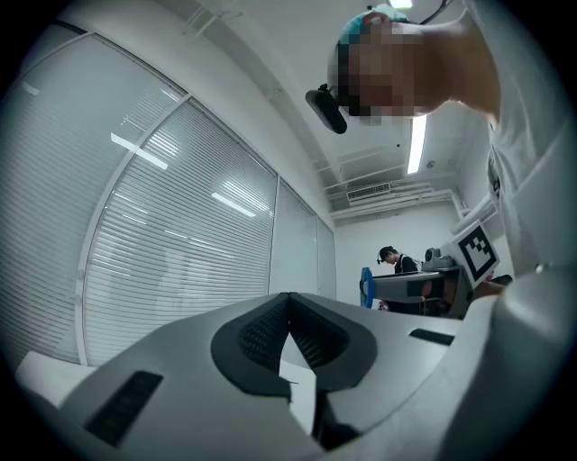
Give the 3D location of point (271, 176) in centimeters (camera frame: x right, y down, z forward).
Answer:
(-17.6, -53.6, 133.0)

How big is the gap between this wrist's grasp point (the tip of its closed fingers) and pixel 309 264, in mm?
1677

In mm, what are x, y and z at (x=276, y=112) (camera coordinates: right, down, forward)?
(-186, -1715, 1618)

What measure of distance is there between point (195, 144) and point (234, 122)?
499 mm

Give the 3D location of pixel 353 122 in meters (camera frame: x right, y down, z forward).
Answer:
(0.982, -1.621, 1.639)

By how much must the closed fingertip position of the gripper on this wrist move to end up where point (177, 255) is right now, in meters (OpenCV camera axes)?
(-0.554, 0.074, 0.439)

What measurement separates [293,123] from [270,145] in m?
0.923

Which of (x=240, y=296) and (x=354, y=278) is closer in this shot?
(x=240, y=296)

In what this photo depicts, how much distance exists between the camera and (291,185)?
1.601 m

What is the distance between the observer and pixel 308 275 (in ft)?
5.415

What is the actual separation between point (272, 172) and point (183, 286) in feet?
4.065

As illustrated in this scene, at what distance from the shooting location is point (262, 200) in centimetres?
116.2

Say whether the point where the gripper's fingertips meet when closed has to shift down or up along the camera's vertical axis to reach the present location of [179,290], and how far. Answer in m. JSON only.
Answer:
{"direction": "down", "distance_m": 0.246}

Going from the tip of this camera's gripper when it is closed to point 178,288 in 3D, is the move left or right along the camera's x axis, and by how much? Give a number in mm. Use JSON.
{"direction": "left", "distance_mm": 543}

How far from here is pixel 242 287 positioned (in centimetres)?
84.1

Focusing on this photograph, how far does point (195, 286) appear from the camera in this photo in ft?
1.953

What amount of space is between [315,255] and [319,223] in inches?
24.30

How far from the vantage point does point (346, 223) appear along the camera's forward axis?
3.195m

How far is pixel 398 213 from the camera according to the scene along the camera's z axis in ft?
8.831

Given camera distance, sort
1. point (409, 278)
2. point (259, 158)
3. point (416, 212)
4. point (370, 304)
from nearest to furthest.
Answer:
point (409, 278)
point (370, 304)
point (259, 158)
point (416, 212)

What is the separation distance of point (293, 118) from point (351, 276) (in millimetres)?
3126

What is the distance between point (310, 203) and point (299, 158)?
2.478 ft

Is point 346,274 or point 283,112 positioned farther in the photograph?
point 346,274

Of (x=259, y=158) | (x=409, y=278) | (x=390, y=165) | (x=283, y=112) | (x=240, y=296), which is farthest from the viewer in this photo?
(x=390, y=165)

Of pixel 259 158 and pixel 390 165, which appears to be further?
pixel 390 165

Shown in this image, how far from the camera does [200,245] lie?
66.4 centimetres

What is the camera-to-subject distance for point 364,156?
2120 mm
